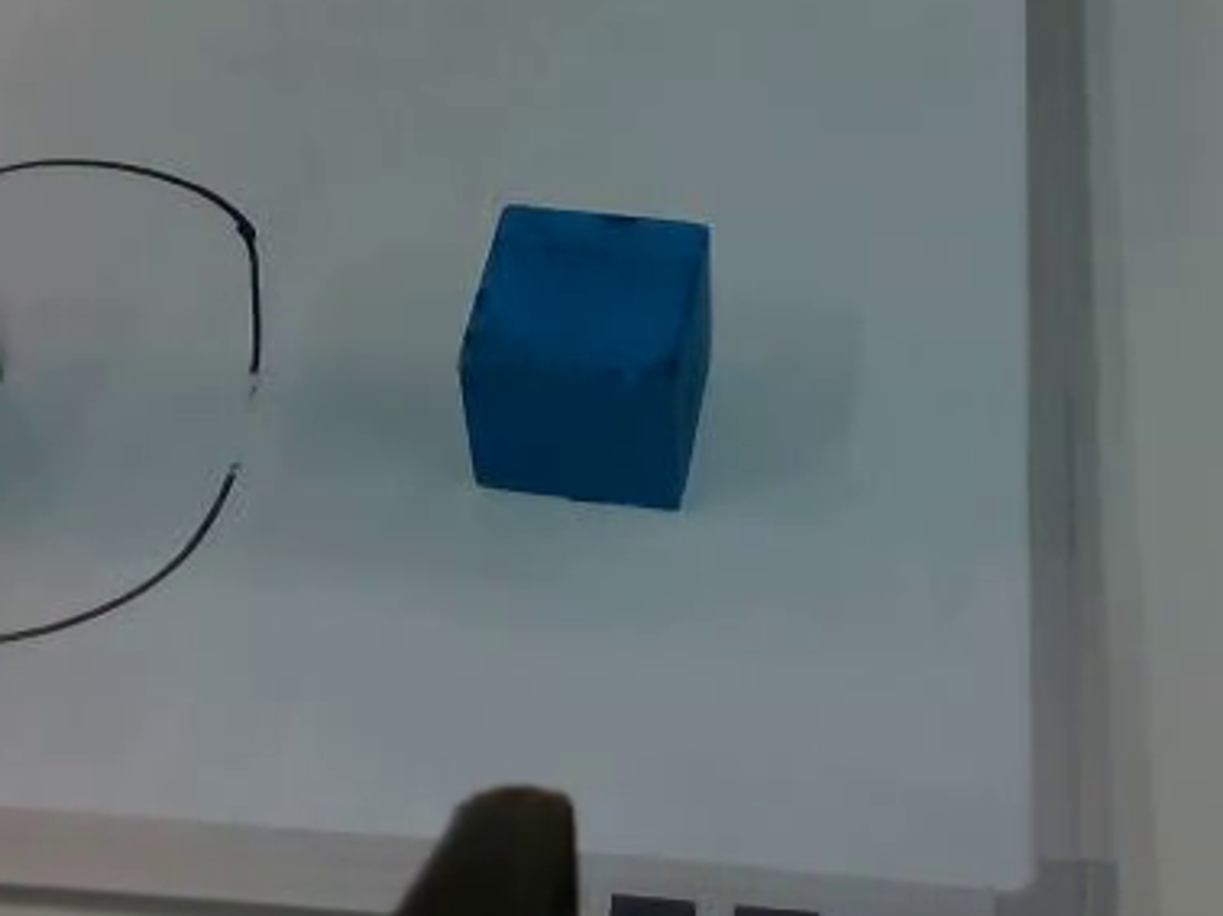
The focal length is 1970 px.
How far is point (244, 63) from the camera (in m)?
0.58
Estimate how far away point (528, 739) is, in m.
0.43
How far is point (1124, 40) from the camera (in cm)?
57.1
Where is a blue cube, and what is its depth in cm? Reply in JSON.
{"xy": [587, 341], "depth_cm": 42.9}
